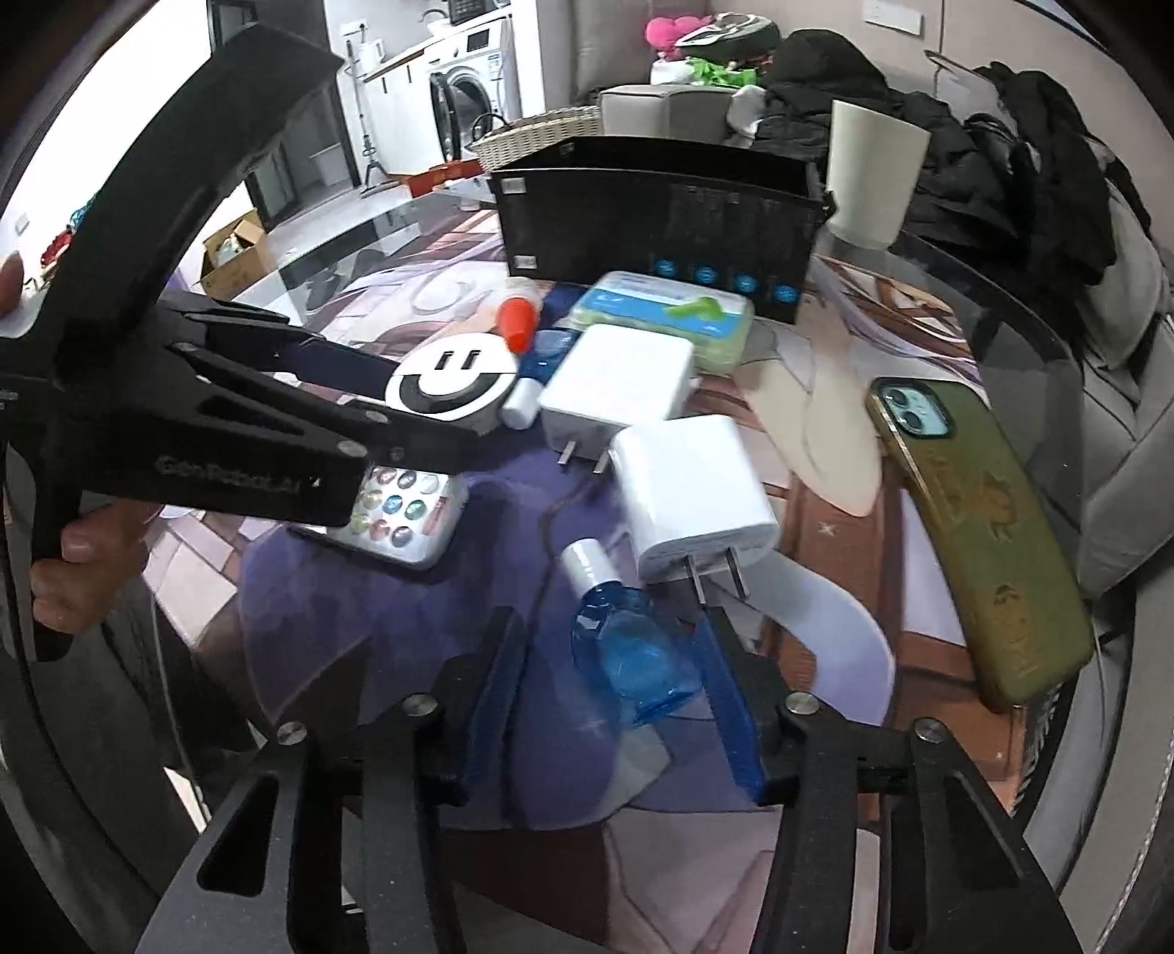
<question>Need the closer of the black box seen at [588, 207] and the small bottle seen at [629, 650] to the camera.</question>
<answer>The small bottle sits closer.</answer>
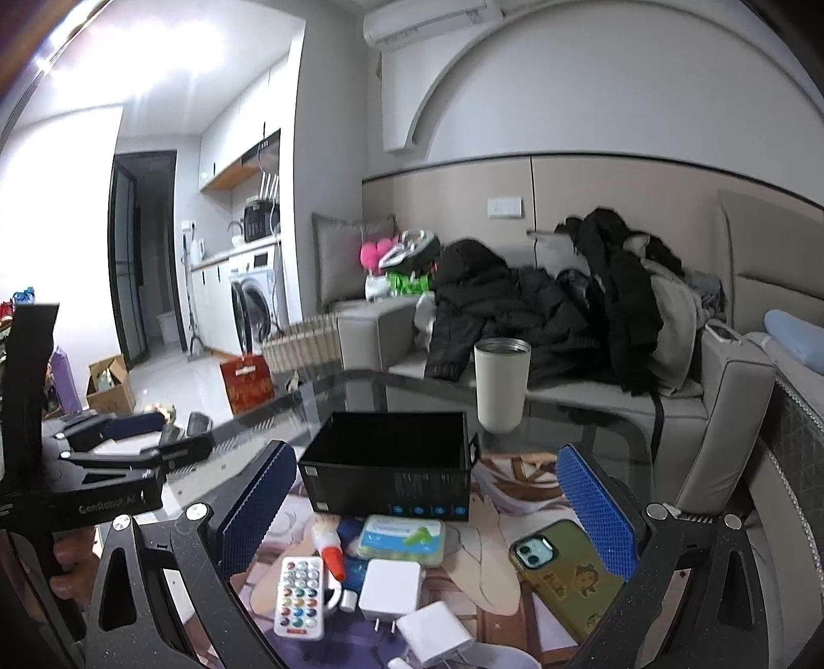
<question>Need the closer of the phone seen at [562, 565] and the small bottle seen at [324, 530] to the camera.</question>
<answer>The phone sits closer.</answer>
